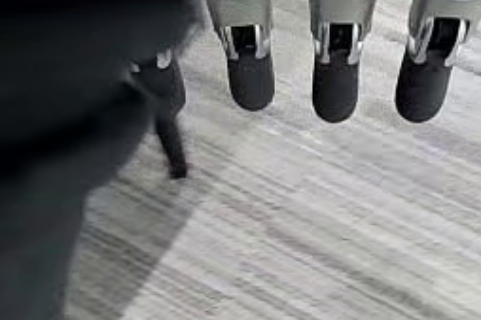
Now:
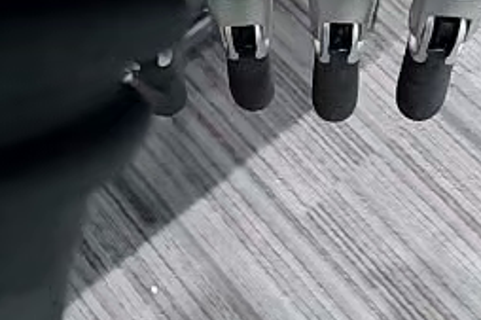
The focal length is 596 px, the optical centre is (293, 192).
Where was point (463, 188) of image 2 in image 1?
[312, 303]
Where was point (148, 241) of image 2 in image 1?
out of view
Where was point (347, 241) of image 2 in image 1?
out of view
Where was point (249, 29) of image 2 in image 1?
on the gripper
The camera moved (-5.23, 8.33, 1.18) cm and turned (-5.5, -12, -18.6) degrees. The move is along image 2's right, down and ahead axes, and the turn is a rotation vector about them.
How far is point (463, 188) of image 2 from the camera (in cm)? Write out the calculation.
Same point in image 1: (312, 303)
Lens distortion: small
With the camera's turn undone = (312, 303) rotated by (5.5, 12, 18.6) degrees = (408, 268)
Shift in y = 268 - 188 = 80 px
Pixels from centre = 268 - 192 = 76 px
Depth = (focal length * move down - pixels from centre * move ahead) / shift = (596 * 8.33 - 76 * 1.18) / 80 = (4964.68 - 89.68) / 80 = 4875 / 80 = 60.9 cm
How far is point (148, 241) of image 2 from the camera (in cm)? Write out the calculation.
Same point in image 1: out of view, so can't triangulate
Depth ≈ 61.0 cm
